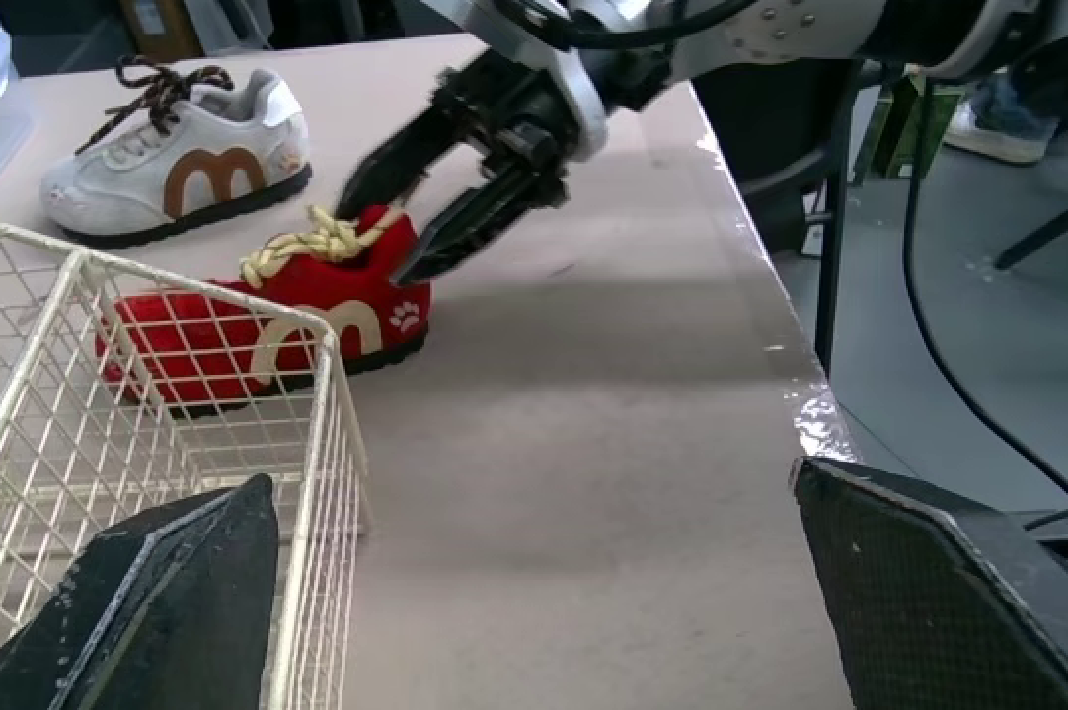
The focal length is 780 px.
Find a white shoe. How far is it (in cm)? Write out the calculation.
Position in the image: (218, 152)
Edges: (76, 153), (306, 153)
Apparent span = 306 - 76 = 230 px
Actual span ≈ 13.3 cm
Depth = focal length × actual span / apparent span = 780 × 13.3 / 230 = 45.1 cm
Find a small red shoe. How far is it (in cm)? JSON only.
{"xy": [380, 330], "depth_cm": 35.5}
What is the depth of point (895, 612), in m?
0.078
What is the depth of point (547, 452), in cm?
32.9
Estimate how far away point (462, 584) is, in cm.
29.1
